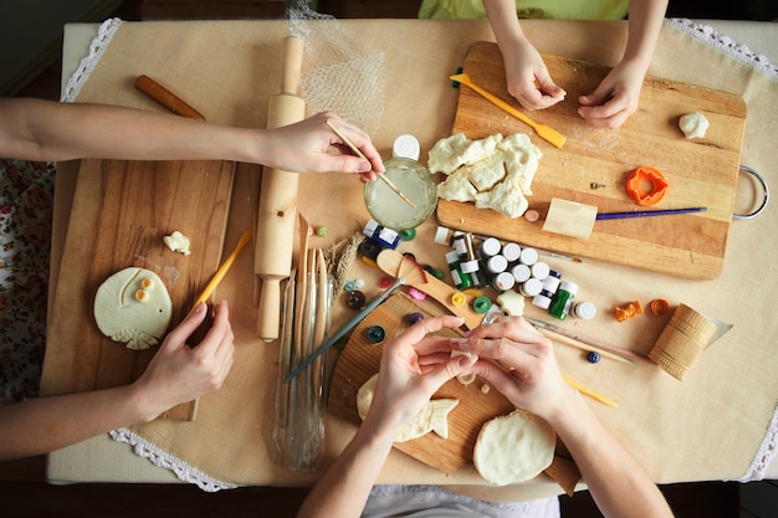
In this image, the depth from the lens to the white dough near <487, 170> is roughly 124 cm.
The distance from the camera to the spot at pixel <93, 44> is 129 cm.
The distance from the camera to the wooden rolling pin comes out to 122 cm.
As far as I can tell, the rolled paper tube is 121 cm from the camera.
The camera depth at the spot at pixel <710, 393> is 124 cm.
